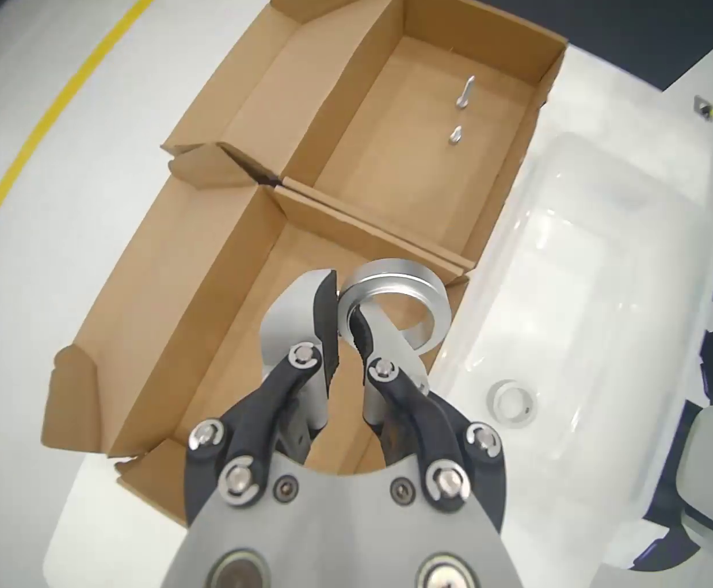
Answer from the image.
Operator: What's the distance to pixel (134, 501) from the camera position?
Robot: ~28.1 cm
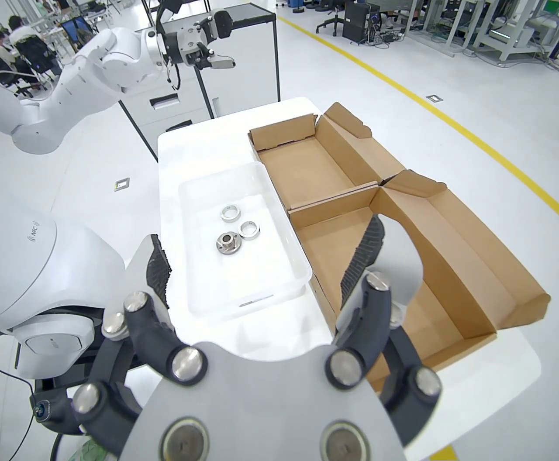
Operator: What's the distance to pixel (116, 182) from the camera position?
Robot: ~159.6 cm
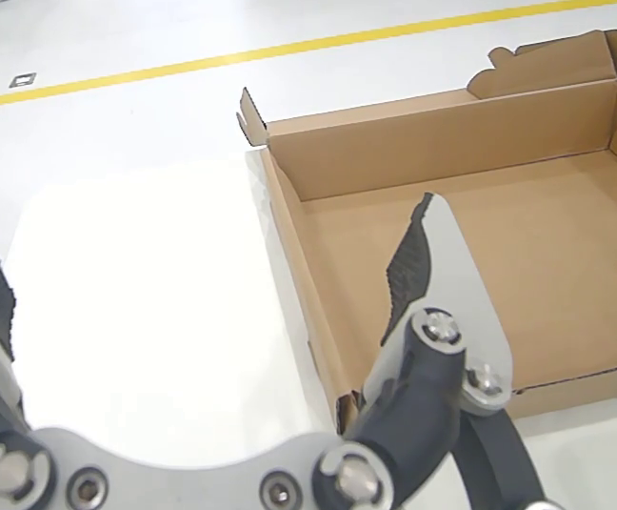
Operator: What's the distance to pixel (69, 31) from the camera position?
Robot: ~219.6 cm
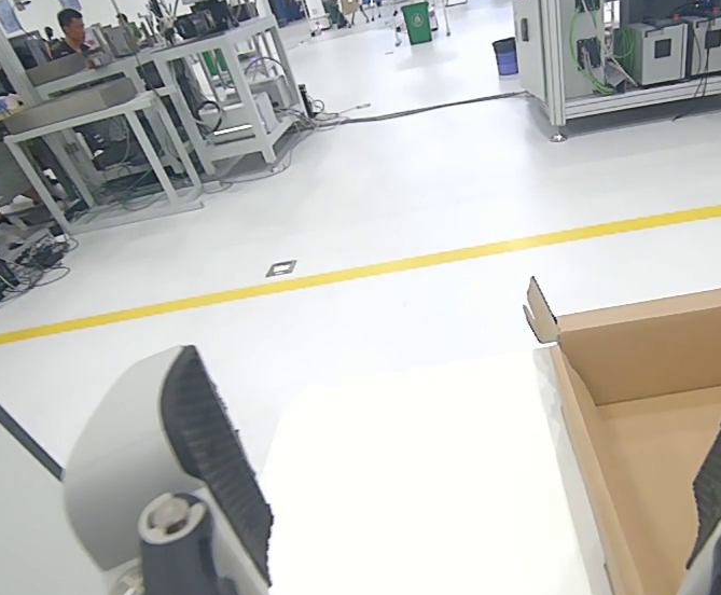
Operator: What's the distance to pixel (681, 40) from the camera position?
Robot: ~261.3 cm
